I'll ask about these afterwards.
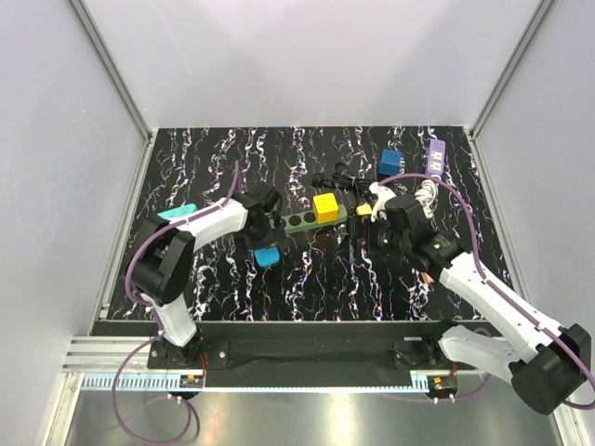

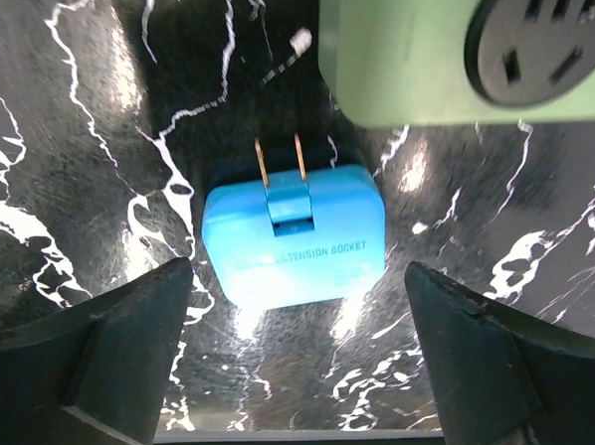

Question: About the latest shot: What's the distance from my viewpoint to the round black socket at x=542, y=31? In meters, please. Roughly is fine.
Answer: 0.09 m.

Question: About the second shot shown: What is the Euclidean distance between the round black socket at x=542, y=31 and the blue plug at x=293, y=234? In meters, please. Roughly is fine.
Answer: 0.09 m.

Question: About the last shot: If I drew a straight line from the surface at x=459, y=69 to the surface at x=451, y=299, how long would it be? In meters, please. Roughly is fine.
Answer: 0.06 m.

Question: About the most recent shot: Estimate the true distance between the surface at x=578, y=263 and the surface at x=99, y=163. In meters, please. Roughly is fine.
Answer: 0.22 m.

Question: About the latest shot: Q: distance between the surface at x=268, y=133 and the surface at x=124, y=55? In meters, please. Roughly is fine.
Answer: 0.05 m.

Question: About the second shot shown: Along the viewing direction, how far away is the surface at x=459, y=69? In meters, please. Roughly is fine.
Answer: 0.09 m.

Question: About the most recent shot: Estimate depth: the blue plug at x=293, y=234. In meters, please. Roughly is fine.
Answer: 0.14 m.

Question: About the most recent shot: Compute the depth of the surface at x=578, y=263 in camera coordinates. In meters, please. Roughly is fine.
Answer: 0.19 m.

